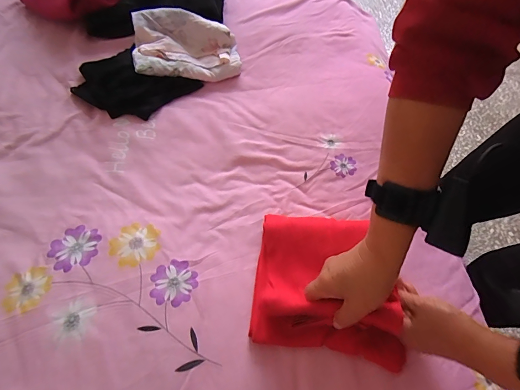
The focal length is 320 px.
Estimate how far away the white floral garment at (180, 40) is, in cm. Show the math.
Edge pixels: (134, 42), (239, 55)
Real size ≈ 23.5 cm
Apparent size = √((239 − 134)² + (55 − 42)²) = 106 px
Depth = focal length × real size / apparent size = 320 × 23.5 / 106 = 70.9 cm
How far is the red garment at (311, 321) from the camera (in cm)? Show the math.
Edge pixels: (251, 312), (403, 312)
Real size ≈ 20.3 cm
Apparent size = 403 − 251 = 152 px
Depth = focal length × real size / apparent size = 320 × 20.3 / 152 = 42.7 cm
